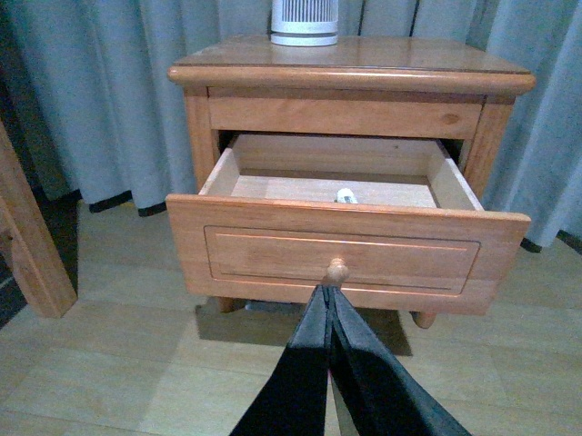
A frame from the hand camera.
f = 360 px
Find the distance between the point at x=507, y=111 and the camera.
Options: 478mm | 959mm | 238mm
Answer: 478mm
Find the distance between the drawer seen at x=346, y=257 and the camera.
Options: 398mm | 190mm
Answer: 398mm
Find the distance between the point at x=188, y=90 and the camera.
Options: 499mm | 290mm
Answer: 499mm
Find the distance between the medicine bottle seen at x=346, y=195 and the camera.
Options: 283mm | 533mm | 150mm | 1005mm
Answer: 533mm
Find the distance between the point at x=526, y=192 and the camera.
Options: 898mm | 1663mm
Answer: 898mm
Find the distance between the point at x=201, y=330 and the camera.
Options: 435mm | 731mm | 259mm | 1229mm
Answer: 731mm
